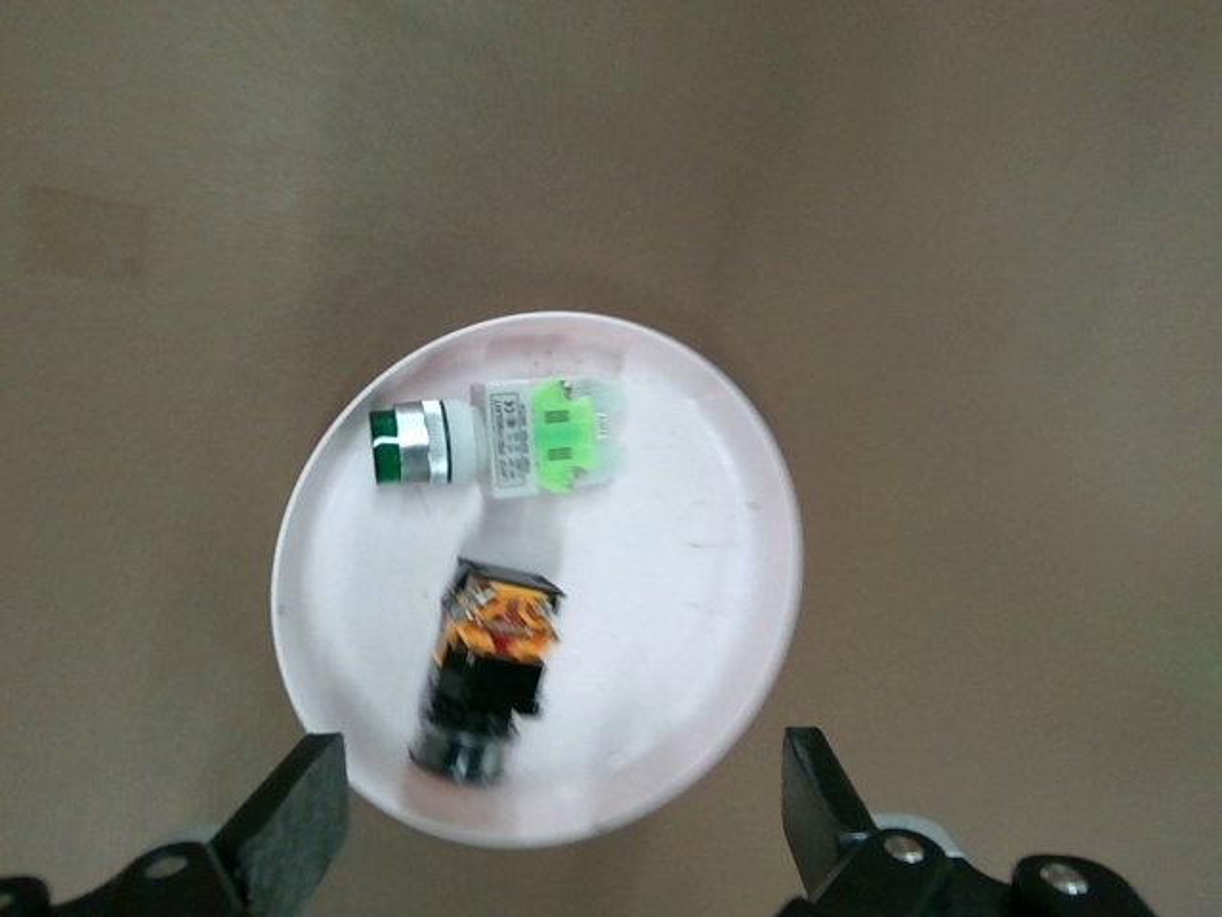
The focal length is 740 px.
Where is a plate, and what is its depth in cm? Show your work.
Location: (676, 558)
Endpoints: (536, 314), (536, 845)
Size in the image = 845 - 314 = 531 px
Physical size ≈ 18.7 cm
Distance from the camera = focal length · physical size / size in the image = 740 · 18.7 / 531 = 26.1 cm
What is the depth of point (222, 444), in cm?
22.8
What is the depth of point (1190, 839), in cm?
41.5
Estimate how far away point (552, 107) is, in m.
0.253
